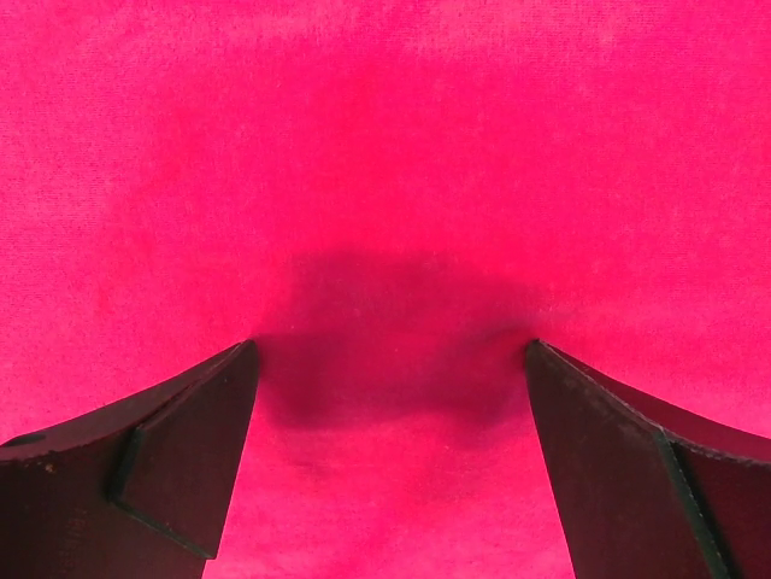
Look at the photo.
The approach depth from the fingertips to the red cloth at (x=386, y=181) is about 2.8 cm.
